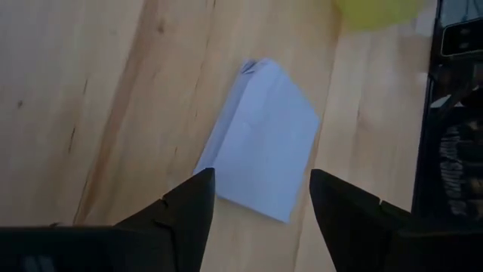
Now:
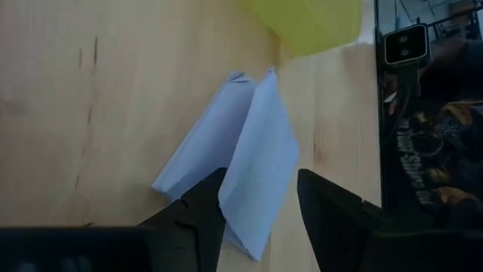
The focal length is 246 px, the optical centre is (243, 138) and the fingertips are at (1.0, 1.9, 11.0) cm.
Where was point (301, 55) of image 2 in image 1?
[358, 31]
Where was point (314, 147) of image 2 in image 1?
[358, 114]
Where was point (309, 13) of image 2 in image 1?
out of view
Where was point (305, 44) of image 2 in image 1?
[364, 21]
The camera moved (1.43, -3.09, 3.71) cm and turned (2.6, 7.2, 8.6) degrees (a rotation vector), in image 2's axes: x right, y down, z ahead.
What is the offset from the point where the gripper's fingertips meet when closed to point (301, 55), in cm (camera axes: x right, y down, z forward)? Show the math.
In image 1: (358, 31)
Lens distortion: small, but the shift is too small to rely on once the turn is undone
Estimated depth ~ 18.9 cm
Right of the camera = (x - centre x) * depth / focal length = (301 - 243) * 18.9 / 246 = 4.5 cm
Down from the camera = (y - centre y) * depth / focal length = (55 - 138) * 18.9 / 246 = -6.4 cm
Offset = (right, down, depth) - fingertips = (4.5, -6.4, 18.9) - (1.0, 1.9, 11.0) = (3.5, -8.3, 7.9) cm
Between the fingers? no
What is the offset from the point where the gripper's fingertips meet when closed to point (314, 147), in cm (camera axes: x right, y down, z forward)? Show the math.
In image 1: (358, 114)
Lens distortion: small
Without the rotation = (358, 114) rotated by (-2.6, -7.2, -8.6) degrees = (318, 112)
Disparity in y = 112 - 147 = -35 px
Pixels from centre = 112 - 138 = -26 px
Depth = (focal length * move down - pixels from centre * move ahead) / disparity = (246 * (-3.09) - (-26) * 3.71) / (-35) = (-760.14 - (-96.46)) / (-35) = -663.68 / (-35) = 19.0 cm
Right of the camera = (x - centre x) * depth / focal length = (314 - 243) * 19.0 / 246 = 5.5 cm
Down from the camera = (y - centre y) * depth / focal length = (147 - 138) * 19.0 / 246 = 0.7 cm
Offset = (right, down, depth) - fingertips = (5.5, 0.7, 19.0) - (1.0, 1.9, 11.0) = (4.5, -1.2, 8.0) cm
Between the fingers? no
